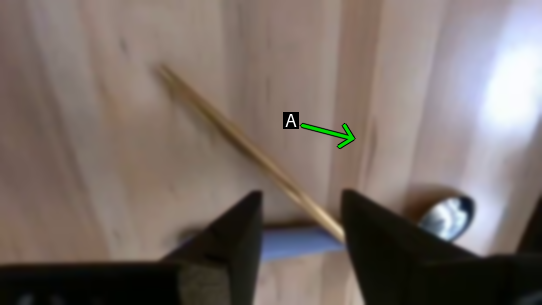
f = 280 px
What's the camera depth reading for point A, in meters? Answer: 0.135 metres
